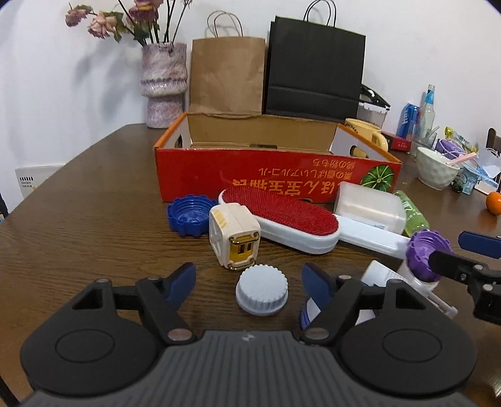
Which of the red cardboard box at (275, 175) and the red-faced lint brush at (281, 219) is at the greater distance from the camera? red cardboard box
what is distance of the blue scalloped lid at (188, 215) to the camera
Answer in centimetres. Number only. 22.4
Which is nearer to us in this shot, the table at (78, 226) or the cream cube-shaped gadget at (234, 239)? cream cube-shaped gadget
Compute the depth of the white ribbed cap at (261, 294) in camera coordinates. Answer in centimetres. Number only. 16.0
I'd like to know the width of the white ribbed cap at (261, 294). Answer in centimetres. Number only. 3.9
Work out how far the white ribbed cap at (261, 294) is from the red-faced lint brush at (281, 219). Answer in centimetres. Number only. 8.0
